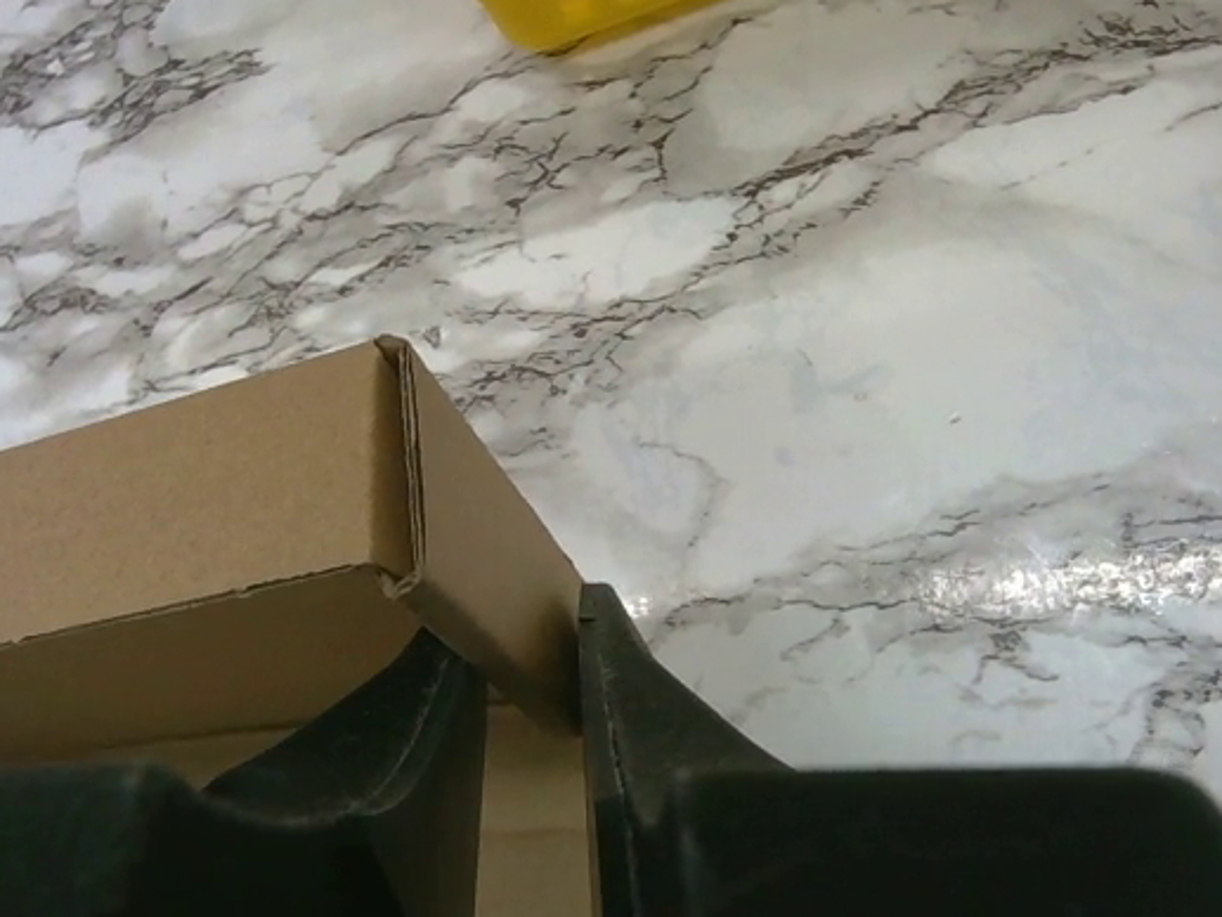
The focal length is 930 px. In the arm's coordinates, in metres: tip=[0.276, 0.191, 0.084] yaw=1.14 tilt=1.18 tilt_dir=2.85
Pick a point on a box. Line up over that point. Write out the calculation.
Box: pixel (171, 580)
Going straight down, the gripper lands at: (535, 612)
Gap right in the picture ≈ -0.025 m
Gap up in the picture ≈ -0.003 m
Picture right, in the arm's axes = (cos(yaw), sin(yaw)) = (cos(1.14), sin(1.14)) = (0.418, 0.909)
Picture up, in the arm's axes = (-sin(yaw), cos(yaw)) = (-0.909, 0.418)
Move = gap right × picture right + gap up × picture up = -0.025 × (0.418, 0.909) + (-0.003) × (-0.909, 0.418) = (-0.008, -0.024) m
Target = tip + move = (0.276, 0.191) + (-0.008, -0.024) = (0.268, 0.167) m
Length of the move = √((-0.008)² + (-0.024)²) = 0.025 m
Lined up before moving (within 0.02 m)? 0.025 ≥ 0.02, so no
